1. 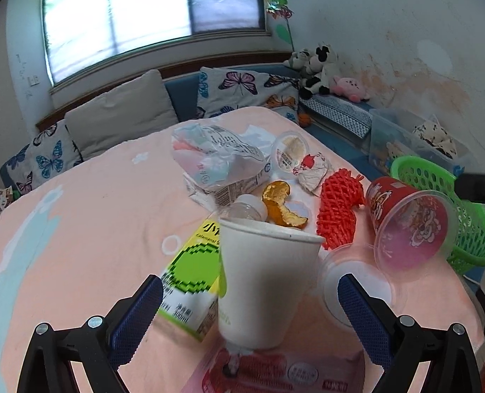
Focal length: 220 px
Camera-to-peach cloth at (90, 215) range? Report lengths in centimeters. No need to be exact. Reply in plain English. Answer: The peach cloth at (90, 215) has a depth from the camera of 30 centimeters.
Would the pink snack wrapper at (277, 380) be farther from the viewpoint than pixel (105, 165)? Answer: no
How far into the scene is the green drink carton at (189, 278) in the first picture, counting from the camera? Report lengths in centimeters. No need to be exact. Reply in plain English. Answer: Along the camera's viewing axis, the green drink carton at (189, 278) in the first picture is 16 centimeters out.
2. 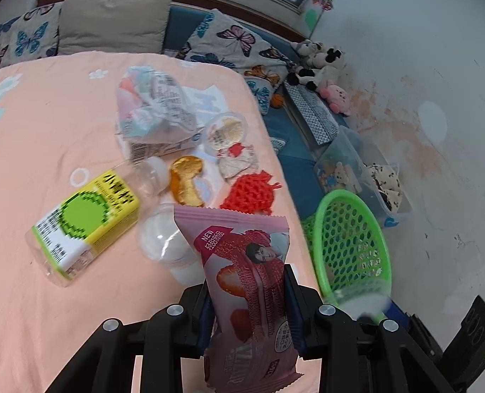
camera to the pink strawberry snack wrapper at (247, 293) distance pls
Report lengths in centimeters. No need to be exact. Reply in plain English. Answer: Along the camera's viewing axis, the pink strawberry snack wrapper at (247, 293) is 9 centimeters out.
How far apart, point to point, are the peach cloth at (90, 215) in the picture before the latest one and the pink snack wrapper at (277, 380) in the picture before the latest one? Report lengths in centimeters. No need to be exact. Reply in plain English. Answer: The segment joining the peach cloth at (90, 215) in the picture before the latest one and the pink snack wrapper at (277, 380) in the picture before the latest one has a length of 35 centimeters.
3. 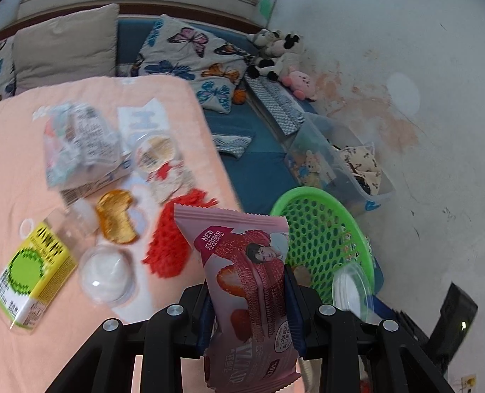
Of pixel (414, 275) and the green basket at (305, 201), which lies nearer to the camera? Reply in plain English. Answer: Of pixel (414, 275) and the green basket at (305, 201), the camera is closer to the green basket at (305, 201).
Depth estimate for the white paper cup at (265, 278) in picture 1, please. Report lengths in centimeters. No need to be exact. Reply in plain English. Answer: The image puts the white paper cup at (265, 278) in picture 1 at a depth of 12 centimeters.
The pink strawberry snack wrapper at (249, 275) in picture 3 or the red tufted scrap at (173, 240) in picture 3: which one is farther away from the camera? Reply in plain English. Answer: Measured from the camera, the farther of the pink strawberry snack wrapper at (249, 275) in picture 3 and the red tufted scrap at (173, 240) in picture 3 is the red tufted scrap.
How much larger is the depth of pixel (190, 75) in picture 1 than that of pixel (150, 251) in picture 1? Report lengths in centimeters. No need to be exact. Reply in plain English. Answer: Compared with pixel (150, 251) in picture 1, pixel (190, 75) in picture 1 is farther from the lens by 85 centimeters.
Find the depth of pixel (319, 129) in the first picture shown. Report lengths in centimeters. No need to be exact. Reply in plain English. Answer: In camera coordinates, pixel (319, 129) in the first picture shown has a depth of 118 centimeters.
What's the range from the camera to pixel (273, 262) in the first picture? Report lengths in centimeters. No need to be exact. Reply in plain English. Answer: Along the camera's viewing axis, pixel (273, 262) in the first picture is 12 centimeters out.
